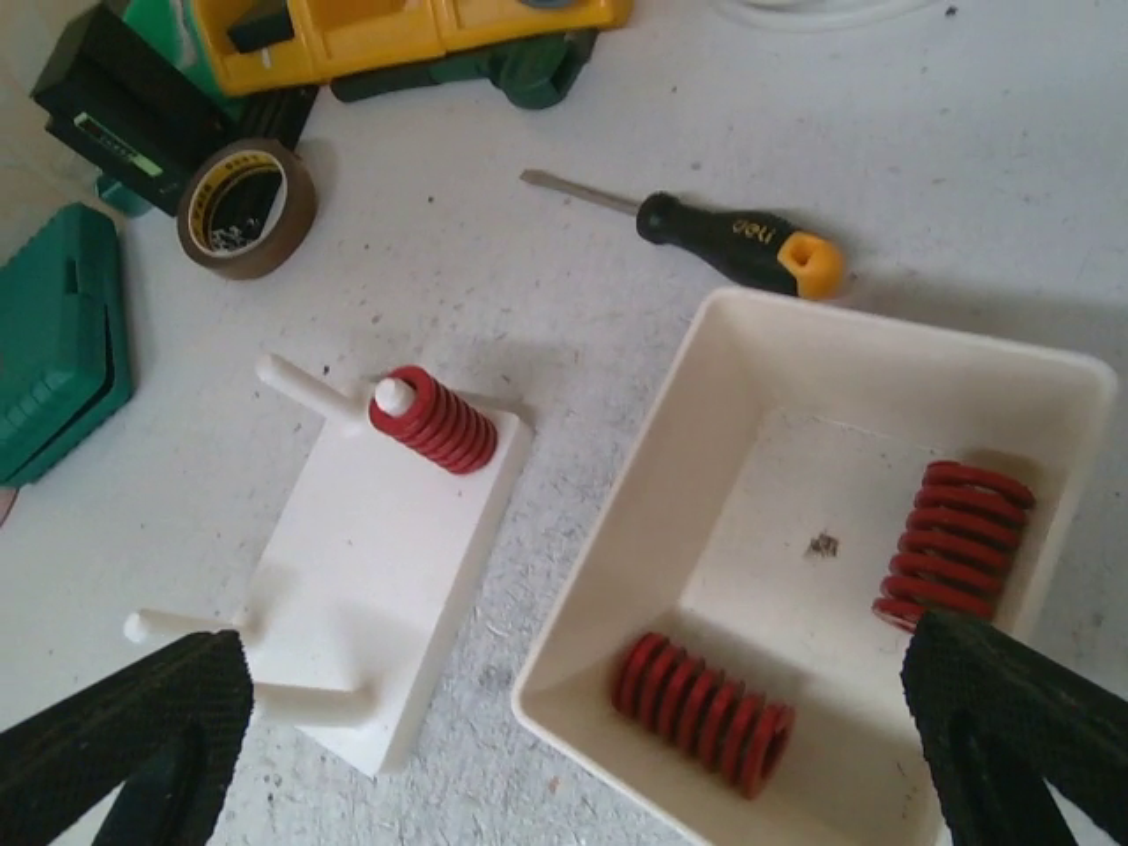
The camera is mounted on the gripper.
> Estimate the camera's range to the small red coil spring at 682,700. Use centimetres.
Its depth is about 21.4 cm.
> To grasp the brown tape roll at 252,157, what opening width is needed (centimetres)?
I'd say 9.8 cm.
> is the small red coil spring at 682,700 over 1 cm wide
yes
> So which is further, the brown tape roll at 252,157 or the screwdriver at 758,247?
My answer is the brown tape roll.
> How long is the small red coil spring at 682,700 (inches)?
Around 2.1 in long.
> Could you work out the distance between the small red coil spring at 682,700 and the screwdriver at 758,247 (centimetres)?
Approximately 16.8 cm.
